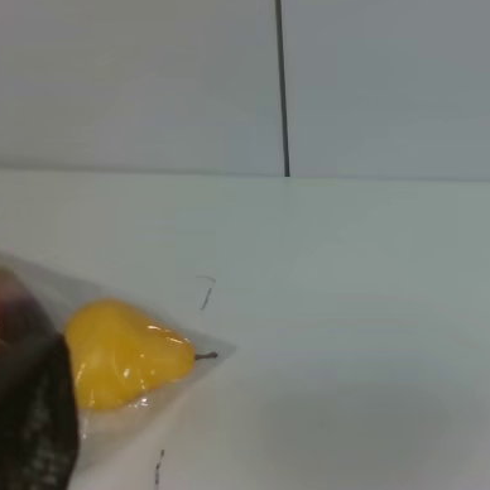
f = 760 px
How much farther forward along the tool axis is the pear than the fingertips? Measure in metres. Round it. Return JSON.
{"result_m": 0.34}
Exercise: find the lateral displacement from the fingertips to the pear. Measure in metres. Round it. Return JSON. Count right as positive.
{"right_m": -0.15}
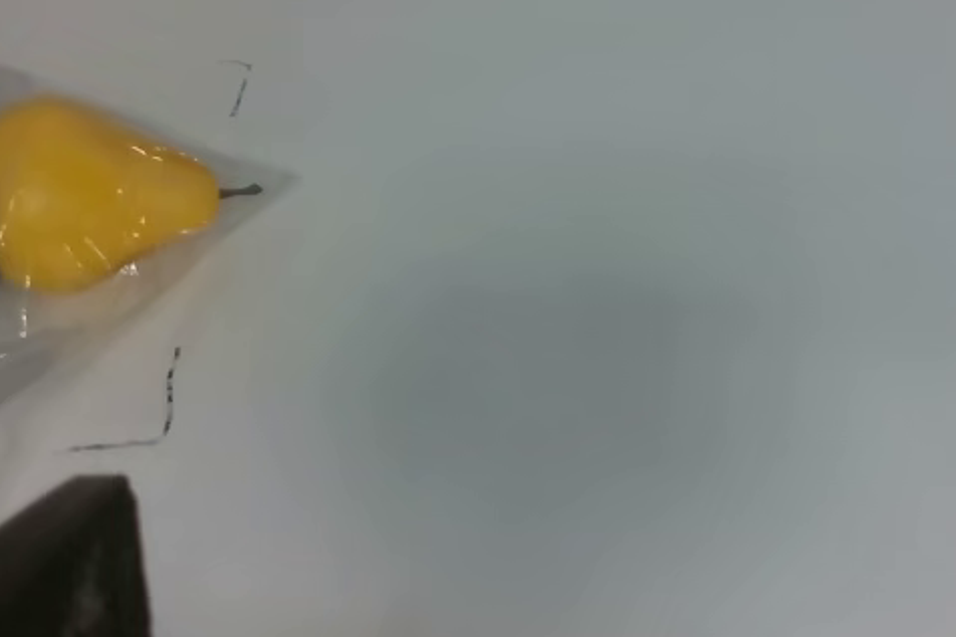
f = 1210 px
How much farther forward along the tool axis is the pear located at column 81, row 193 than the fingertips? Measure in metres. Round it. Return JSON.
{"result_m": 0.34}
Exercise: find the lateral displacement from the fingertips to the pear located at column 81, row 193. Measure in metres. Round it. Return JSON. Use signs: + is right.
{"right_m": -0.18}
